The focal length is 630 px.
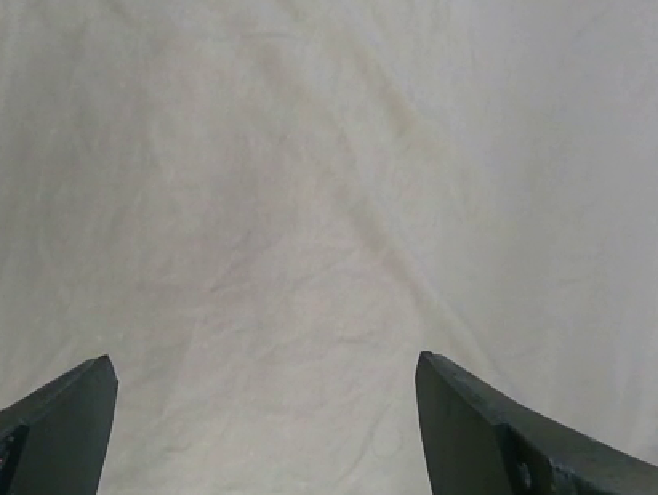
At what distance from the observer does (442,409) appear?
0.127 metres

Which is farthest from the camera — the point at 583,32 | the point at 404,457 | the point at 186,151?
the point at 583,32

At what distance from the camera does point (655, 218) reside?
0.484 meters

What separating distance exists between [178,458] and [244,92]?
172 mm

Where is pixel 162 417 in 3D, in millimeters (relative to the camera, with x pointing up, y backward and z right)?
(-77, -273, -75)

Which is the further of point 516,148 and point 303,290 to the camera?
point 516,148

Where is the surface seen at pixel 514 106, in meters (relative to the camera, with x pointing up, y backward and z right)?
(0.083, -0.392, 0.110)

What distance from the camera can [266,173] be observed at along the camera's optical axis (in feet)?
0.983

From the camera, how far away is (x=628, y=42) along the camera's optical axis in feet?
1.482

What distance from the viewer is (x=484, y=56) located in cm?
37.6

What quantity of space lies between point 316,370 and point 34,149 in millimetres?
169

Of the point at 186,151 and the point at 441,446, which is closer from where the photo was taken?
the point at 441,446

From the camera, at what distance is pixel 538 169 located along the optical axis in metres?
0.407

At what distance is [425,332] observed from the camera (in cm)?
36.0

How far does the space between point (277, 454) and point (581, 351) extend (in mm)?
241

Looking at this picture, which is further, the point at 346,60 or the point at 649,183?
the point at 649,183

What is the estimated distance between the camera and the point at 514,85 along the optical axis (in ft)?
1.283

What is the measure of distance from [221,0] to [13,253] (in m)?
0.143

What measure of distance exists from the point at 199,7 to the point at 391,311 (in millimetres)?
180

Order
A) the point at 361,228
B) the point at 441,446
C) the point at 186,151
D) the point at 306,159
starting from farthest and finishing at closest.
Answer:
the point at 361,228 > the point at 306,159 > the point at 186,151 > the point at 441,446

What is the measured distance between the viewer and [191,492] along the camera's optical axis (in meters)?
0.283

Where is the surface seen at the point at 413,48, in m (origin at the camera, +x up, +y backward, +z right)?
(0.105, -0.346, 0.044)

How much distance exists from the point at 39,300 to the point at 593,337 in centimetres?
36.7
